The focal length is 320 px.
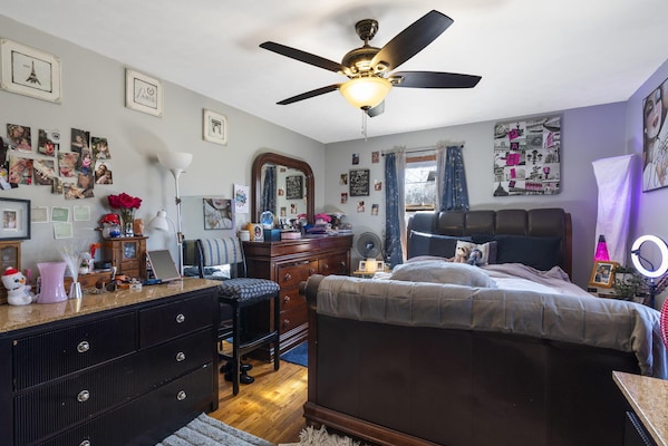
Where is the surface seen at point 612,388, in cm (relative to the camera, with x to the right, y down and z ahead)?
(106, 63, 122)

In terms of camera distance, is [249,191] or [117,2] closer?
[117,2]

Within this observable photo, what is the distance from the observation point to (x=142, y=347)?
167 cm

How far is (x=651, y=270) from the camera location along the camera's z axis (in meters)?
2.38

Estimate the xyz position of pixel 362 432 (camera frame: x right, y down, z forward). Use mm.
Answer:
(149, 1086, 1634)

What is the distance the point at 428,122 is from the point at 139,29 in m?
2.89

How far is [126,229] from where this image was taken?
220 cm

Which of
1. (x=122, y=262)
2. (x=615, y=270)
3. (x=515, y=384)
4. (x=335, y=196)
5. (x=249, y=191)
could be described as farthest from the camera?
(x=335, y=196)

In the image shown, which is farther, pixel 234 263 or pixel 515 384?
pixel 234 263

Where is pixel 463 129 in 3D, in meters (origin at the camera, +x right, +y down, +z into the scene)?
(1.54, -1.11, 3.85)

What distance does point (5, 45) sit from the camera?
5.62 feet

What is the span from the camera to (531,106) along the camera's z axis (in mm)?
3226

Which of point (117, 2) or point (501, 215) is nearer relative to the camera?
point (117, 2)

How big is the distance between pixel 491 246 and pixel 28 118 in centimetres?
370

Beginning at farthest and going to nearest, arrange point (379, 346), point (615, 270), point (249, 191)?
1. point (249, 191)
2. point (615, 270)
3. point (379, 346)

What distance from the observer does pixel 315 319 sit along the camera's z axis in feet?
5.88

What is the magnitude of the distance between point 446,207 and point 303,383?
8.40ft

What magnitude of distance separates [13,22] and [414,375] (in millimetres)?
2855

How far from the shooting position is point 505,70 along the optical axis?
245 cm

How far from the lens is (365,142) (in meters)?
4.41

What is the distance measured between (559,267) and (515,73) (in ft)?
6.06

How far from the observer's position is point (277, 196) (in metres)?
3.75

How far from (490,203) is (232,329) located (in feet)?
10.1
